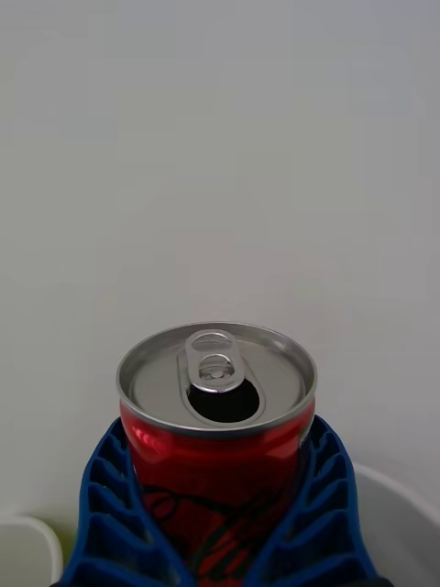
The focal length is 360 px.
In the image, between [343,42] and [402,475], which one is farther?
[402,475]

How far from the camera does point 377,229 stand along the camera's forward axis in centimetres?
21.7

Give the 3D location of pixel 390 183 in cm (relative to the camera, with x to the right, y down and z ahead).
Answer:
(10.3, -6.6, 21.4)

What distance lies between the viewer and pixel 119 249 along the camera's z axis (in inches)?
8.98

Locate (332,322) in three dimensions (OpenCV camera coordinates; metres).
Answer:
(0.071, 0.018, 0.225)

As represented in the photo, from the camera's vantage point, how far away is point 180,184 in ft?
0.728

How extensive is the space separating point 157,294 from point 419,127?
7.38 inches

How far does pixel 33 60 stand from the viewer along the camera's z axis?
217mm

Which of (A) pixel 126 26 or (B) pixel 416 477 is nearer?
(A) pixel 126 26

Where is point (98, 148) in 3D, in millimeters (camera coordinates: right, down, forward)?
(-75, -91, 222)

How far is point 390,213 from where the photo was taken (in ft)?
0.706

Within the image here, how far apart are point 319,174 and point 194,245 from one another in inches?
3.42

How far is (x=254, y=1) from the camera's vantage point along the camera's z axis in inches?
8.22

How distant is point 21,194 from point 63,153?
3.8 cm

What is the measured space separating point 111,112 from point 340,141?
14.0 centimetres

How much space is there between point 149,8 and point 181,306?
0.588 ft

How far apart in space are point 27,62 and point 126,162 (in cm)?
8.4

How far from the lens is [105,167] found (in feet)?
0.732

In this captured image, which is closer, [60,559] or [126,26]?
[126,26]

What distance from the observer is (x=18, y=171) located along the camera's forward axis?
0.740 ft

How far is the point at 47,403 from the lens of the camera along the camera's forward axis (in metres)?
0.242
